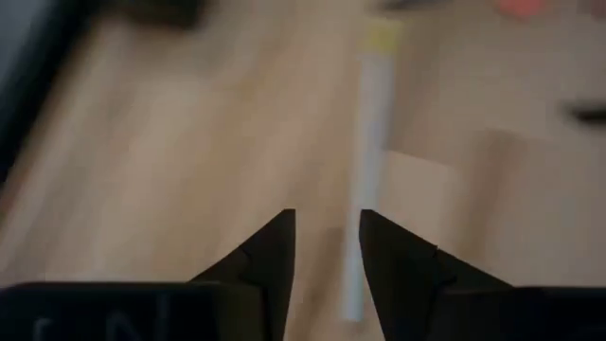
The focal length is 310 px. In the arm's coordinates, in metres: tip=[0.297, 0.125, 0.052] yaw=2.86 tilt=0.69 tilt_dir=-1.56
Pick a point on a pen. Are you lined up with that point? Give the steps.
Pen: pixel (367, 170)
Where the gripper would land if lowered vertically: (350, 241)
Offset right in the picture ≈ 0.012 m
Offset up in the picture ≈ 0.038 m
Picture right, in the arm's axes = (cos(yaw), sin(yaw)) = (cos(2.86), sin(2.86)) = (-0.961, 0.278)
Picture up, in the arm's axes = (-sin(yaw), cos(yaw)) = (-0.278, -0.961)
Move = offset right * picture right + offset up * picture up = 0.012 * (-0.961, 0.278) + 0.038 * (-0.278, -0.961) = (-0.022, -0.033) m
Goal = tip + move = (0.297, 0.125) + (-0.022, -0.033) = (0.275, 0.092) m
Distance to move = sqrt((-0.022)^2 + (-0.033)^2) = 0.040 m
Lined up (within 0.02 m)? 0.040 >= 0.02, so no
